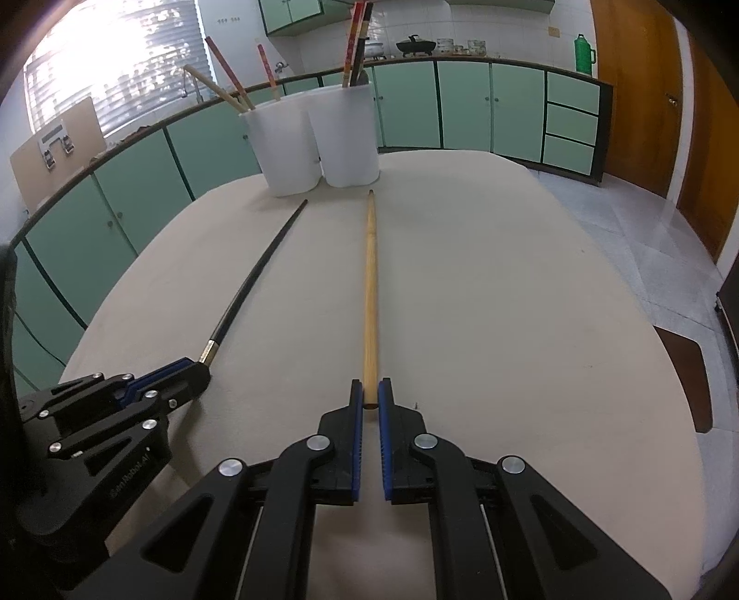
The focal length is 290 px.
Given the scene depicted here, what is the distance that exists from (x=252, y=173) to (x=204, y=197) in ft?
4.252

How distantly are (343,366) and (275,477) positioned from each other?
0.083 meters

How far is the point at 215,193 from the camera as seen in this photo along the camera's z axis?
1.354 ft

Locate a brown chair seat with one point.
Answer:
(684, 379)

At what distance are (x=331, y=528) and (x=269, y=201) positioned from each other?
1.113ft

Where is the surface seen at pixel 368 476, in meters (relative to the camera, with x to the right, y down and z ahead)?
(-0.001, 0.066, 0.103)

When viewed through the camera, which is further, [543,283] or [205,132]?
[205,132]

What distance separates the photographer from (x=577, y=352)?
0.123m

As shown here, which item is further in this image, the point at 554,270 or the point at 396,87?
the point at 396,87

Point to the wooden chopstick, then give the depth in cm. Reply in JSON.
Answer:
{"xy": [370, 286], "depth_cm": 17.3}

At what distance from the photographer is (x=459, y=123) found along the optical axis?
1550mm

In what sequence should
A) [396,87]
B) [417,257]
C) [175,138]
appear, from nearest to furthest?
[417,257] < [175,138] < [396,87]

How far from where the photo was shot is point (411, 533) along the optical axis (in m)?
0.085

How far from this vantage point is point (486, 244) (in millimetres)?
193

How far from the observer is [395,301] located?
16.8 cm

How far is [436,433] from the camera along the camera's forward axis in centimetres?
11.2

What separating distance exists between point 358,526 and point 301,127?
0.333m

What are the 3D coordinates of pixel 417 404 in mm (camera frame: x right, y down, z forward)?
(22, 41, 123)

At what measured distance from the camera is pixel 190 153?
1.072 metres

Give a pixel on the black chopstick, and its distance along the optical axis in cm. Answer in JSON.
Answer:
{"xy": [259, 273], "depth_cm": 20.9}
